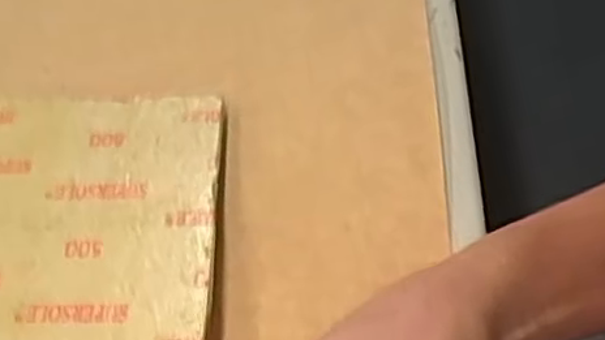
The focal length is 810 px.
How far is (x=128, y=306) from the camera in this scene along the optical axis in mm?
366

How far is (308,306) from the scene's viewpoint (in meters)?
0.385

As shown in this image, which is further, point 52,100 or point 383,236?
point 52,100

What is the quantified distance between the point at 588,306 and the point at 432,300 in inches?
3.08

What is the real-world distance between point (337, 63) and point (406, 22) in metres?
0.051

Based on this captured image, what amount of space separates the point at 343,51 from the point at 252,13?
2.65 inches

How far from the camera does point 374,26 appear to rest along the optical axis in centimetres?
49.3

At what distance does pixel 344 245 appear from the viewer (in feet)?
1.321

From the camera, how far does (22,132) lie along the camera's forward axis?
441 mm

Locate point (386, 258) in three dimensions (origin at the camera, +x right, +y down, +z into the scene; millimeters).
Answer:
(40, 43, 396)

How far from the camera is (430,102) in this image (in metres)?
0.454

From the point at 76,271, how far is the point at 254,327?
9.0 centimetres

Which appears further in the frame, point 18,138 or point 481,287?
point 18,138

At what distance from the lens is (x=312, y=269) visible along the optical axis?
1.303 ft

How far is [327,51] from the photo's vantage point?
1.575 ft

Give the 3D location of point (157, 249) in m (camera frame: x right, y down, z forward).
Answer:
(-0.070, 0.038, 0.387)

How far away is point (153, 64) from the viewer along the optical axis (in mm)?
491

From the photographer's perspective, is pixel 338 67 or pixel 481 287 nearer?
pixel 481 287

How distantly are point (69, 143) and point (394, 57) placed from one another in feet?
0.619

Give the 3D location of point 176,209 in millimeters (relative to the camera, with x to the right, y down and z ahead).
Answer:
(-63, 20, 403)

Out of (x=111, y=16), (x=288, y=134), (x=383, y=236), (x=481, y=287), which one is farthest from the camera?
(x=111, y=16)

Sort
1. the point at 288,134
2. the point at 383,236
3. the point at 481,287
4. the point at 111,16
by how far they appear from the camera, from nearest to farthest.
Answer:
the point at 481,287, the point at 383,236, the point at 288,134, the point at 111,16

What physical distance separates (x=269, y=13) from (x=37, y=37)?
0.145 m
